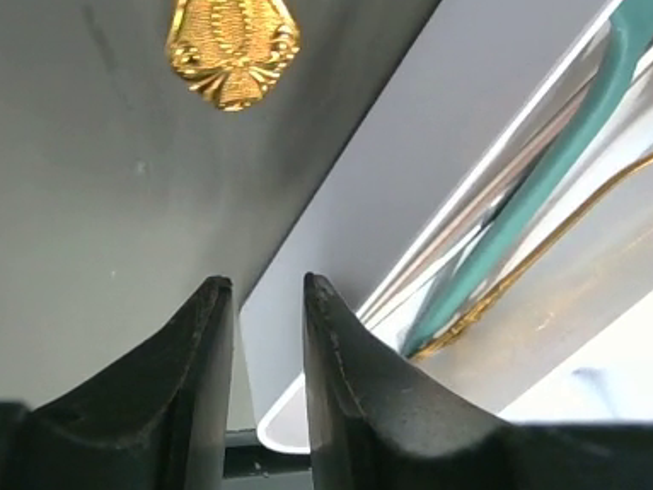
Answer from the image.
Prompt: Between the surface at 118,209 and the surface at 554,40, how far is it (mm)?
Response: 102mm

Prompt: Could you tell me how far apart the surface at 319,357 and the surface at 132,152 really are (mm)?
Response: 69mm

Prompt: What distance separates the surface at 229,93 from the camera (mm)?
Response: 135mm

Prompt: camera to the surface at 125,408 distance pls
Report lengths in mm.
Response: 75mm

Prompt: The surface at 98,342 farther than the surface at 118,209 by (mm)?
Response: 39mm

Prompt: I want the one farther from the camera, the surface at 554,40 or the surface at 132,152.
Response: the surface at 132,152

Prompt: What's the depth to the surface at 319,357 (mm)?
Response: 104mm

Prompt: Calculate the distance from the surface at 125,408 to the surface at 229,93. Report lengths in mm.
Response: 79mm

